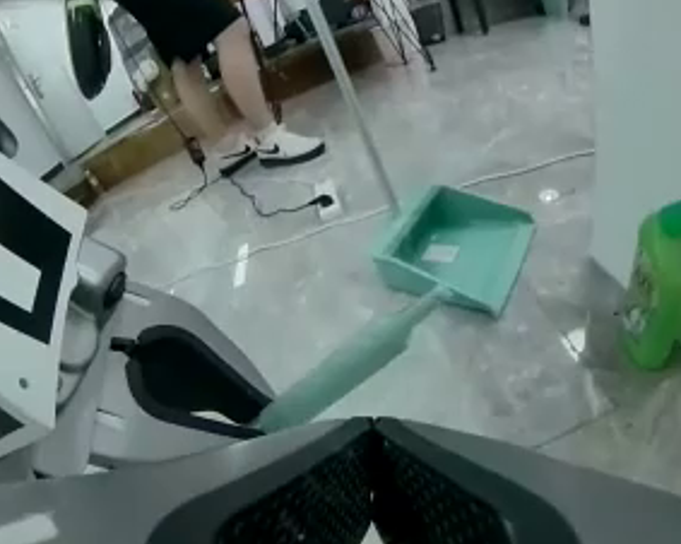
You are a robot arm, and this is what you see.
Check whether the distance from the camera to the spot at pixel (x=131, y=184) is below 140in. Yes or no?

yes

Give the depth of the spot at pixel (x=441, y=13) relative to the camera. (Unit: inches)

80.2in

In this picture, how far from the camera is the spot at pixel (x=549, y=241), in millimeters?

532mm

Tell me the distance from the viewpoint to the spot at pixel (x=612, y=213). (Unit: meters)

0.383m

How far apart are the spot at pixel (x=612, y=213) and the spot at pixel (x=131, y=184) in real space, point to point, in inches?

102.3in

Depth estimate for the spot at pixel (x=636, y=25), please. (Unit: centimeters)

22.1cm

